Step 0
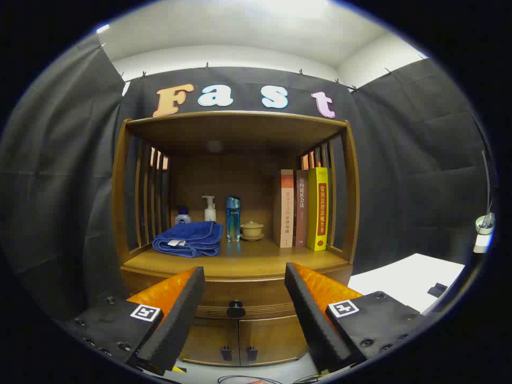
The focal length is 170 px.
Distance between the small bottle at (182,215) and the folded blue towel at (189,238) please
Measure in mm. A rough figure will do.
205
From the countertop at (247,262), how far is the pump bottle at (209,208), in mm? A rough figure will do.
306
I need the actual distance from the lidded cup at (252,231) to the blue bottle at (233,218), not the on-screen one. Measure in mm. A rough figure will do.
88
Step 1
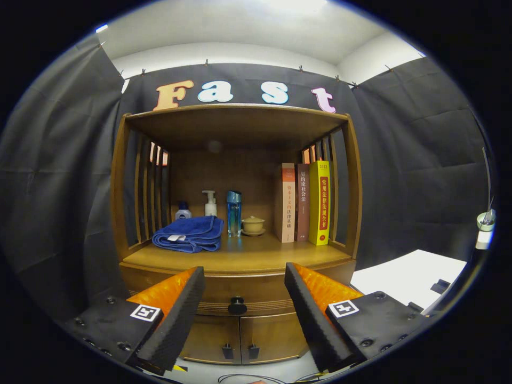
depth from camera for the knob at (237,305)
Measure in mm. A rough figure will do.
278
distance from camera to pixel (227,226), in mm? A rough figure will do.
649
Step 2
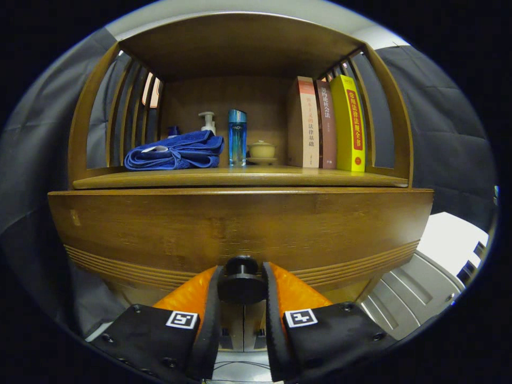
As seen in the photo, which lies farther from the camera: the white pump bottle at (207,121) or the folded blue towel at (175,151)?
white pump bottle
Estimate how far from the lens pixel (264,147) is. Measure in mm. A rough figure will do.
443
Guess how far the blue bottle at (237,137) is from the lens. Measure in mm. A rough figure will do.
460
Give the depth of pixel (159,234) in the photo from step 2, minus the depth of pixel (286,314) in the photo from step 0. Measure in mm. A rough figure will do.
-161
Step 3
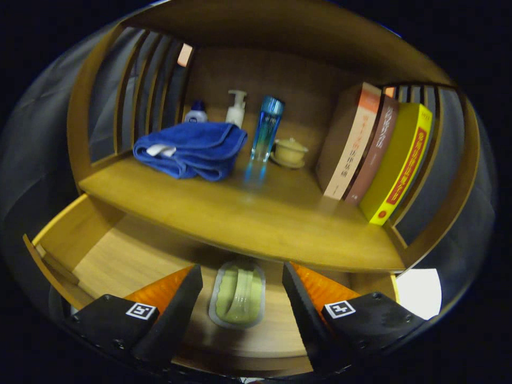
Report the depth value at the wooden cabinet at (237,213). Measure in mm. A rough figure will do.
212
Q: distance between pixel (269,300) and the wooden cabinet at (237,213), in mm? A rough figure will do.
152
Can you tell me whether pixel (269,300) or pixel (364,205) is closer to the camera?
pixel (269,300)
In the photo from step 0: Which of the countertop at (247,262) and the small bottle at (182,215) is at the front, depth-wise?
countertop
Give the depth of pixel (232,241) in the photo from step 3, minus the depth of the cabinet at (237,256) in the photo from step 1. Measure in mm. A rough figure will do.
-230
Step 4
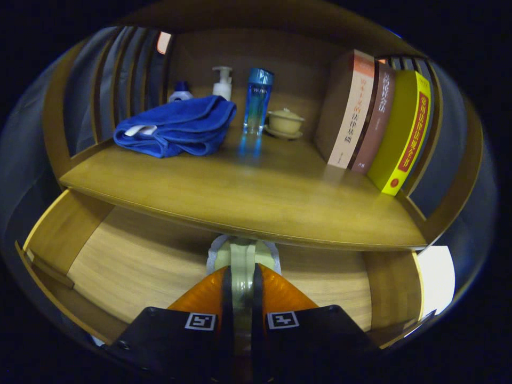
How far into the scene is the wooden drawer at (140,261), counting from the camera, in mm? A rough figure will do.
171
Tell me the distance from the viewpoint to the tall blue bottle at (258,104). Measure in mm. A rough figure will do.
332
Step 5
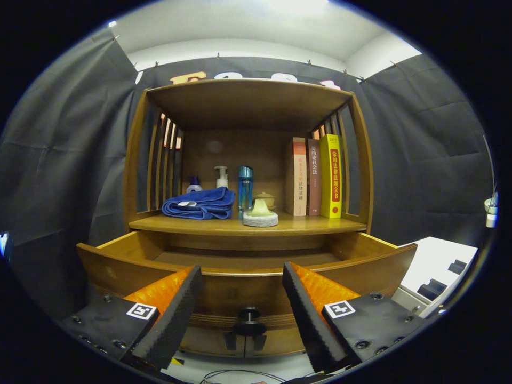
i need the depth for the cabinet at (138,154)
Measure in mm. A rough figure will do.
340
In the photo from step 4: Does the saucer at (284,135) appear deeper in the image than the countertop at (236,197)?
yes
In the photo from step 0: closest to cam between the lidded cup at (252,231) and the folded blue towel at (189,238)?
folded blue towel
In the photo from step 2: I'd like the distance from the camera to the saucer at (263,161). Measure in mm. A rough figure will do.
460
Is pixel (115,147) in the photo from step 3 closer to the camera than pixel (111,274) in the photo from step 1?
yes
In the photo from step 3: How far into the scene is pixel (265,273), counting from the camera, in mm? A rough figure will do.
238
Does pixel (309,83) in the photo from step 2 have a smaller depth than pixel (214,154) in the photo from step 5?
yes
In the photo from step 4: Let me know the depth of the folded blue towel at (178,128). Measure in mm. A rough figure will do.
201
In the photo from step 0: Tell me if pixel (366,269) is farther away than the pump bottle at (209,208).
yes
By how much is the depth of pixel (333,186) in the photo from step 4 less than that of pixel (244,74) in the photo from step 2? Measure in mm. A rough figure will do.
252
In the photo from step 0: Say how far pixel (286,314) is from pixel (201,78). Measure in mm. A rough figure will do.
1580
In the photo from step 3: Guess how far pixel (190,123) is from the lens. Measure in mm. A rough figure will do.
307
